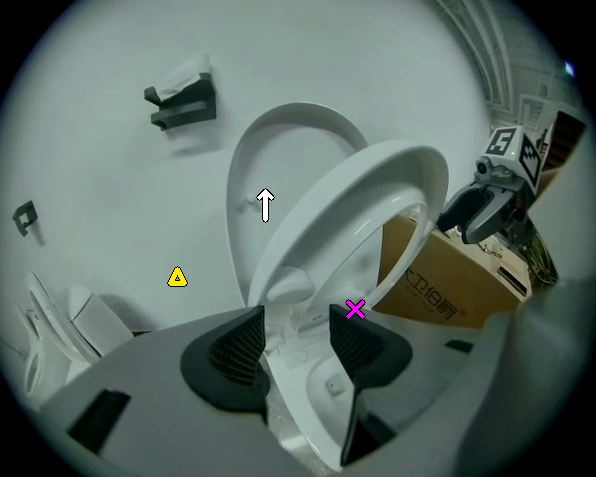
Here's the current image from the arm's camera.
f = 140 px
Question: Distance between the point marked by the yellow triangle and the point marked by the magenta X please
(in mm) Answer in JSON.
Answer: {"value_mm": 698}

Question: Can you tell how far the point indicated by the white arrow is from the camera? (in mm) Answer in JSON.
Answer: {"value_mm": 252}

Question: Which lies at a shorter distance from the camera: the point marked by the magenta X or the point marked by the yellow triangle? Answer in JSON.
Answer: {"value": "point marked by the magenta X"}

